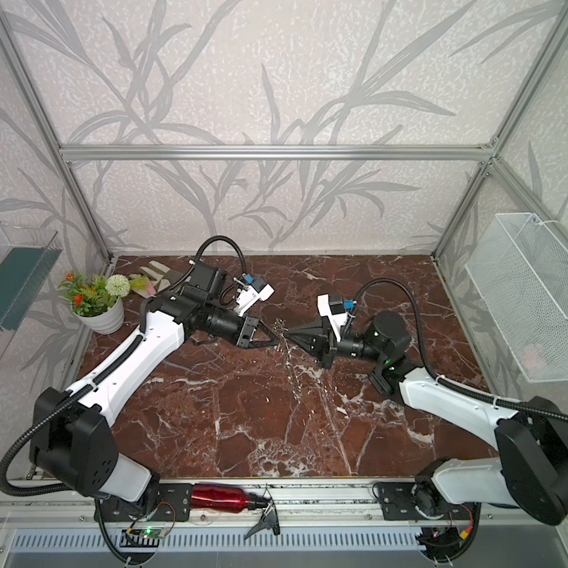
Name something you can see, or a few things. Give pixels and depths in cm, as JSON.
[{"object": "artificial green plant with flowers", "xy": [92, 295], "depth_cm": 88.4}, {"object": "white ribbed plant pot", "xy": [107, 323], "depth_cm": 97.4}, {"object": "white wire mesh basket", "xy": [537, 323], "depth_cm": 81.4}]
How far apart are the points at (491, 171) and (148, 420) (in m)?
1.146
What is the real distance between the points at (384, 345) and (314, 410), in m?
0.342
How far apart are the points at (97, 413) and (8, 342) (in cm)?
34.0
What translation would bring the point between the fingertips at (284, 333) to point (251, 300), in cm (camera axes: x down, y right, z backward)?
-6.8, -6.7, 1.0
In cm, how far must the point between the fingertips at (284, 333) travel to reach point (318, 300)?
10.8
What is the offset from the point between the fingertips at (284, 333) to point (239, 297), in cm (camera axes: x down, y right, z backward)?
-7.3, -9.1, 1.0
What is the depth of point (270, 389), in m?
0.919
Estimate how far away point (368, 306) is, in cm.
109.7
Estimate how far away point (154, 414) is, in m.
0.880
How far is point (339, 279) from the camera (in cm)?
117.7
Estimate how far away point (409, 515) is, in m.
0.732
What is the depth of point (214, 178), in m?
1.061
